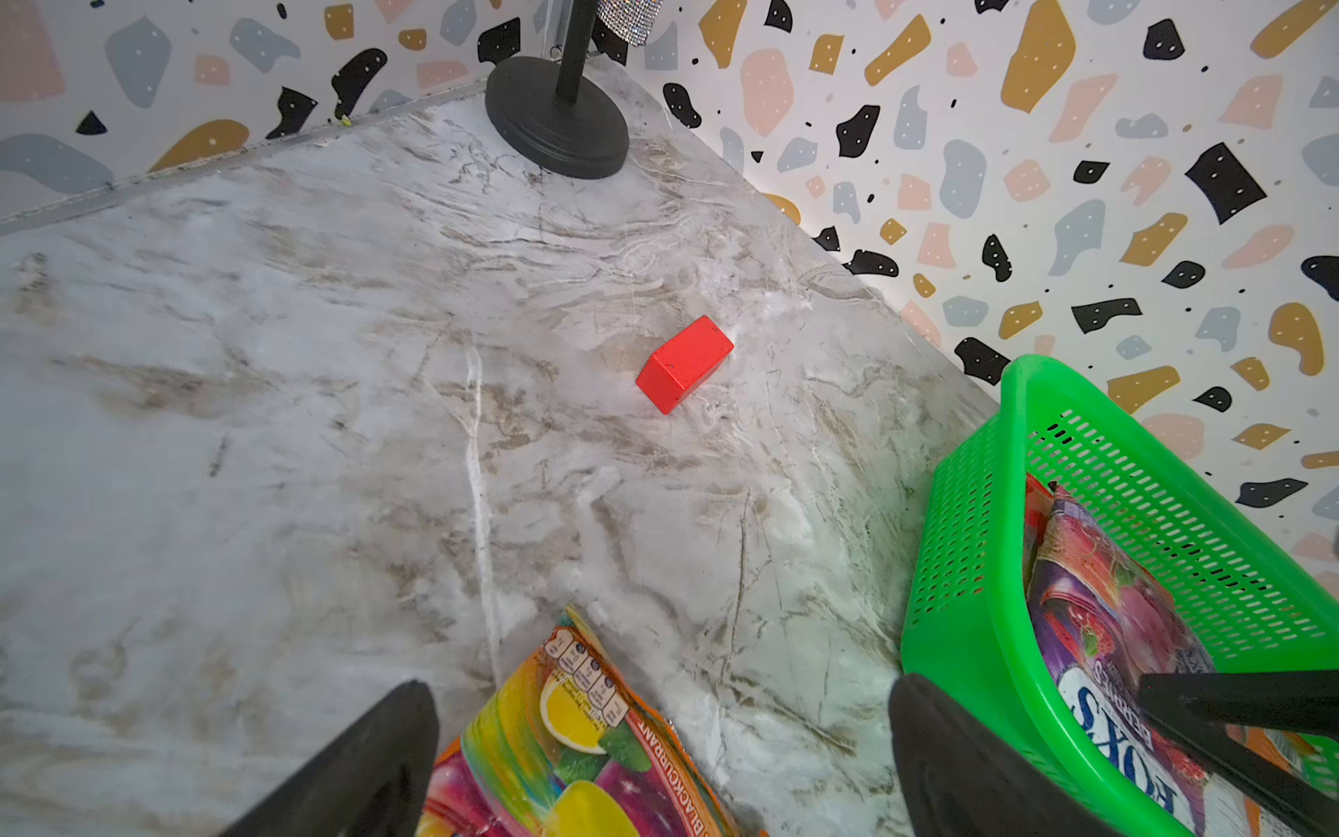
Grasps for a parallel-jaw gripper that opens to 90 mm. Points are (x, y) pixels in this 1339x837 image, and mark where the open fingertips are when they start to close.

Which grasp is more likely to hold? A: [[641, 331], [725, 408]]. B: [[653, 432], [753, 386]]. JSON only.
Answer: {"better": "A", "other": "slips"}

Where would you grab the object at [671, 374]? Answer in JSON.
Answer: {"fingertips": [[653, 342], [708, 401]]}

